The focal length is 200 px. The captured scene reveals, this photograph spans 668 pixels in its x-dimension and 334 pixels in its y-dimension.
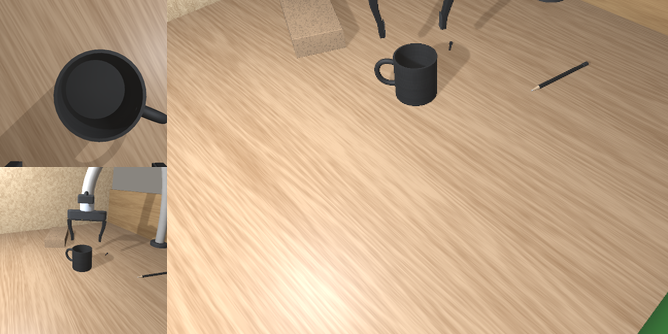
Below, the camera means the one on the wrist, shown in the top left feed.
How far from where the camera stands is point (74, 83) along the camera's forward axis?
24.6 cm

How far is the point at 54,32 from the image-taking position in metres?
0.248

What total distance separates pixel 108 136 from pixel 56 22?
0.151 meters

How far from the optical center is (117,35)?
248mm

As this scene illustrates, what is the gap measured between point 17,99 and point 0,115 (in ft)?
0.093

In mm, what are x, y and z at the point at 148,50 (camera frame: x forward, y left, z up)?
(248, -80, 41)

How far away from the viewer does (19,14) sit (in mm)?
247

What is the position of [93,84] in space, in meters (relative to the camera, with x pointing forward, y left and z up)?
(0.246, -0.012, -0.001)

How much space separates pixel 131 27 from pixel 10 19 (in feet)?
0.481

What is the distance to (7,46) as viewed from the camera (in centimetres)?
24.9

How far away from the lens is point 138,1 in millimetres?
246

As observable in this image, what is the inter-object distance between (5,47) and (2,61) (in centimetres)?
1.7

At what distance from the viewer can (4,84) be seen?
0.251 m

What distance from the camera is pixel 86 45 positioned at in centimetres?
24.8

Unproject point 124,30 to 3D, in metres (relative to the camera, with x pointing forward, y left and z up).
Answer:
(0.247, -0.050, 0.065)

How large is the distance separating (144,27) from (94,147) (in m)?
0.161

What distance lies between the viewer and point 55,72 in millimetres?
250
